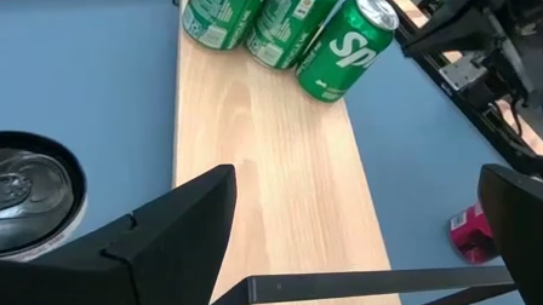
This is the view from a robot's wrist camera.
(1) What two moves in the plane perpendicular to the gripper's axis would put the TCP in line with the dark-topped can at (4, 194)?
A: left by 13 cm, then up by 3 cm B: right by 13 cm, then up by 3 cm C: right by 13 cm, then down by 3 cm D: left by 13 cm, then down by 3 cm
Solution: D
(2) how much further forward from the jaw tips to the dark-topped can at (4, 194)
A rough figure will do.
Solution: 3 cm
